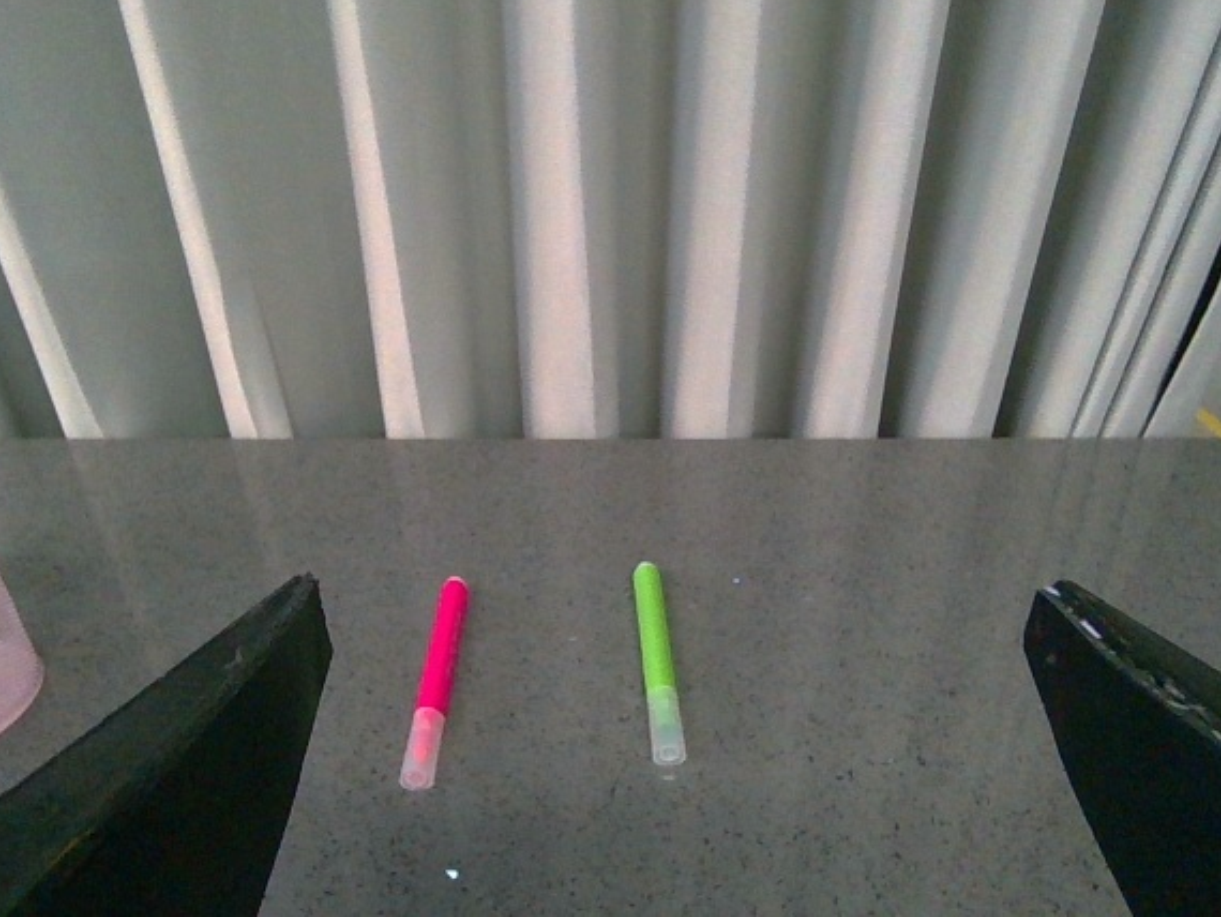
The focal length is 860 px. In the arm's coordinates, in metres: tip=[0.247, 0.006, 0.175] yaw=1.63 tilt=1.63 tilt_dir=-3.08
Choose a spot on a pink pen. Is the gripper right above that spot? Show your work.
Pink pen: pixel (442, 665)
Going straight down, the gripper lands: below the image
Gap right in the image ~ -0.094 m
Gap up in the image ~ 0.258 m
Image right, in the arm's axes = (cos(yaw), sin(yaw)) = (cos(1.63), sin(1.63)) = (-0.059, 0.998)
Image up, in the arm's axes = (-sin(yaw), cos(yaw)) = (-0.998, -0.059)
Move = gap right * image right + gap up * image up = -0.094 * (-0.059, 0.998) + 0.258 * (-0.998, -0.059) = (-0.252, -0.109) m
Target = tip + move = (0.247, 0.006) + (-0.252, -0.109) = (-0.005, -0.103) m
Length of the move = sqrt((-0.252)**2 + (-0.109)**2) = 0.275 m
Lined up (within 0.02 m)? 0.275 >= 0.02, so no
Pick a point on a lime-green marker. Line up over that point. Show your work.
Lime-green marker: pixel (660, 680)
Going straight down, the gripper lands: below the image
Gap right in the image ~ 0.020 m
Gap up in the image ~ 0.246 m
Image right, in the arm's axes = (cos(yaw), sin(yaw)) = (cos(1.63), sin(1.63)) = (-0.059, 0.998)
Image up, in the arm's axes = (-sin(yaw), cos(yaw)) = (-0.998, -0.059)
Move = gap right * image right + gap up * image up = 0.020 * (-0.059, 0.998) + 0.246 * (-0.998, -0.059) = (-0.247, 0.005) m
Target = tip + move = (0.247, 0.006) + (-0.247, 0.005) = (0.000, 0.011) m
Length of the move = sqrt((-0.247)**2 + 0.005**2) = 0.247 m
Lined up already (within 0.02 m)? 0.247 >= 0.02, so no
